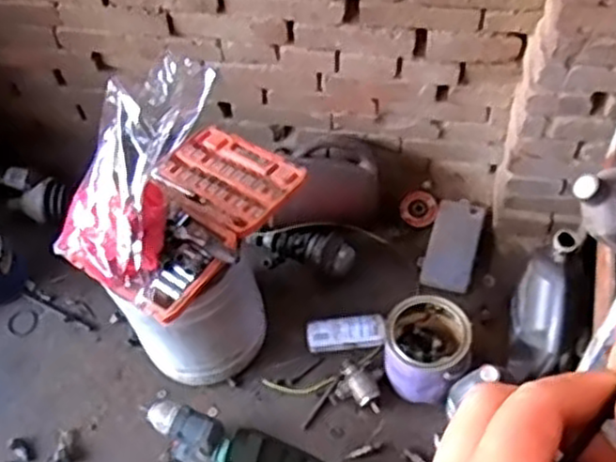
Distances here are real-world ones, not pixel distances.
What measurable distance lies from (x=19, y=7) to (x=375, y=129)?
0.731 metres

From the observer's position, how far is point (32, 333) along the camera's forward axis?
59.34 inches

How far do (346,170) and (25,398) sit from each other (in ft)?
2.568

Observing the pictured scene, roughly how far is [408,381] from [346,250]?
299 mm

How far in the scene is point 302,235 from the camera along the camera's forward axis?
4.946 feet

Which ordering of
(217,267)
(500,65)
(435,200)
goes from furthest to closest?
(435,200) > (500,65) > (217,267)

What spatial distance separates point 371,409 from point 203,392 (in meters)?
0.326

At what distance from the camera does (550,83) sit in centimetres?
117.9

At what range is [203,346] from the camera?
1.282 m

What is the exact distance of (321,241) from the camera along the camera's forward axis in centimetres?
148.6

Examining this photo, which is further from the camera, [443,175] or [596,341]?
[443,175]

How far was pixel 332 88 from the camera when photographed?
1.453 meters

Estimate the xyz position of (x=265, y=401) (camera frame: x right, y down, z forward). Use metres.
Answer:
(-0.082, 0.328, 1.410)

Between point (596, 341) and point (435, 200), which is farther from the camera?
point (435, 200)

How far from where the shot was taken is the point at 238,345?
4.568ft

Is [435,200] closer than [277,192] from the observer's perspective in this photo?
No

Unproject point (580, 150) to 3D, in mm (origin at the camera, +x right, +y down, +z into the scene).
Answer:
(491, -145, 1314)

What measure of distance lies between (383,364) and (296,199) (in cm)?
38.7

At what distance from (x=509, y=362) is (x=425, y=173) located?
45.1 cm

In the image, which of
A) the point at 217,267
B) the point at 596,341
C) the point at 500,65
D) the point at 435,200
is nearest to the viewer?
the point at 596,341

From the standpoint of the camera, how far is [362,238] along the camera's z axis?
153.2cm

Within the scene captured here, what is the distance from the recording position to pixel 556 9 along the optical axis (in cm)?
109.5

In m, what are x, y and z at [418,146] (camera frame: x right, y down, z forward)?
(0.234, -0.178, 1.552)
